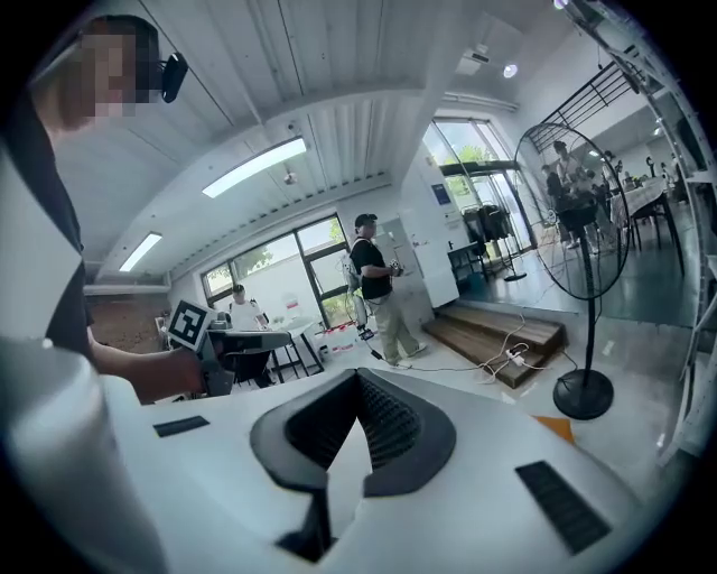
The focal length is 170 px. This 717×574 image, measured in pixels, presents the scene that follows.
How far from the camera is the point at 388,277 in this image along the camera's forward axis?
1.77 m

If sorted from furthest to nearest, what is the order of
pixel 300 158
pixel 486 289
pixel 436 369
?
1. pixel 486 289
2. pixel 300 158
3. pixel 436 369

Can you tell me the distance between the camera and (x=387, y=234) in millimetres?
2633

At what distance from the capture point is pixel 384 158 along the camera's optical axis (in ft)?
8.22

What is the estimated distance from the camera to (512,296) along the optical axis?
1.63 meters

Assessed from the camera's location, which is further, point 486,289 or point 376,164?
point 376,164

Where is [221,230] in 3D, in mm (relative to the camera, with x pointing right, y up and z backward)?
(-2624, 1088, -2680)

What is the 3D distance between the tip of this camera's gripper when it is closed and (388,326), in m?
1.80

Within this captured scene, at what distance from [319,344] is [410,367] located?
175.4 centimetres

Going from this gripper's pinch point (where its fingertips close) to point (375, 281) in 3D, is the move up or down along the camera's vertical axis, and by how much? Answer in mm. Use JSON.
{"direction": "up", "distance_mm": 99}

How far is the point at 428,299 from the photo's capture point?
264.5 centimetres

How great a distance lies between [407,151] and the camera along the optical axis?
2104 millimetres

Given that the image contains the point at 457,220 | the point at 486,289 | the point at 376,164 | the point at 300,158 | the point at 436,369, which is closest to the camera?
the point at 436,369

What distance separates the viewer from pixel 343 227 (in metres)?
3.13

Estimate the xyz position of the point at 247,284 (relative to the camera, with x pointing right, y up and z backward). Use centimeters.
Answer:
(-242.8, 5.0, -337.2)

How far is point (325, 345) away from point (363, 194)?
9.720ft

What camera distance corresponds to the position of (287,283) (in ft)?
11.10

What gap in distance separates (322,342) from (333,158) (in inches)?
119.59

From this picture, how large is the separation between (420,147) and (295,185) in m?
2.98

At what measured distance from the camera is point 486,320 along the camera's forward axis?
5.283ft

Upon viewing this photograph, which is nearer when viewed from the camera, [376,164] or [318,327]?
[376,164]

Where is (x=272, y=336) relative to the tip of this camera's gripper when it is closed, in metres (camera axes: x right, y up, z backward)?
(-0.126, -0.027, -0.141)

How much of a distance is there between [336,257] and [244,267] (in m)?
2.10

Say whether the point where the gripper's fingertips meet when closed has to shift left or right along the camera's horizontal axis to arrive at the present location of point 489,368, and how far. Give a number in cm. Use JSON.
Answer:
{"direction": "right", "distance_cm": 107.9}

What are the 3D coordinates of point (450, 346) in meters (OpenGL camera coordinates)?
(1.090, -0.701, -1.751)

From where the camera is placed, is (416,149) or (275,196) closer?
(416,149)

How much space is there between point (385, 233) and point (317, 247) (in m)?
1.51
